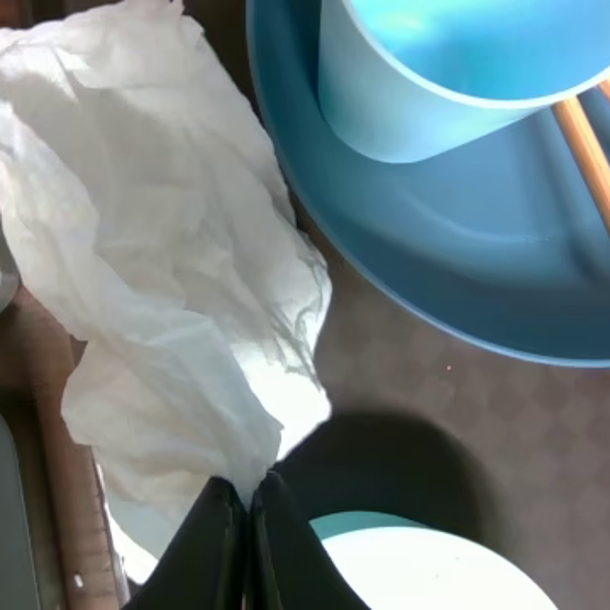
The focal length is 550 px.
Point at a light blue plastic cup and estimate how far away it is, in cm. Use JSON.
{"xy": [441, 68], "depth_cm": 20.2}
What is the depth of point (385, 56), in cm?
11.9
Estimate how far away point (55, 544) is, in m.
0.200
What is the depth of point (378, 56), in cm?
12.1
